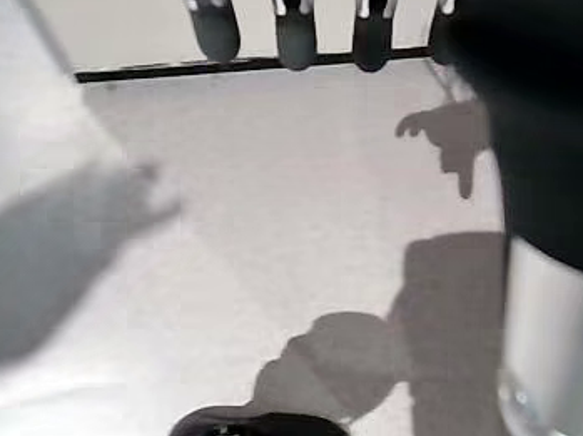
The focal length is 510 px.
How far would I have to move to get from the surface at (211,156) to the surface at (196,253) in a straight line in centimetres? Round it. Write numbers in words.
twelve centimetres

So how far away from us is the surface at (271,35) in this picture in centimetres? Round it. Write numbers in words.
sixty-three centimetres

How far back from the lens is the surface at (187,216) in centimetres? Round it. Write numbers in words.
sixty-one centimetres

Distance of the surface at (25,268) from the lens in centimetres? Round it. Write numbers in words.
fifty-eight centimetres

How far is the surface at (359,376) from where the picture was taken in centimetres? Round it. Write numbers in words.
fifty-six centimetres

Taking depth into account, what's the distance between the surface at (187,216) and the surface at (264,306) in centimetres? Round it. Write numbers in words.
fourteen centimetres

How far from the camera would you say the surface at (211,156) is in centimetres? Round it. Write numbers in words.
sixty-four centimetres

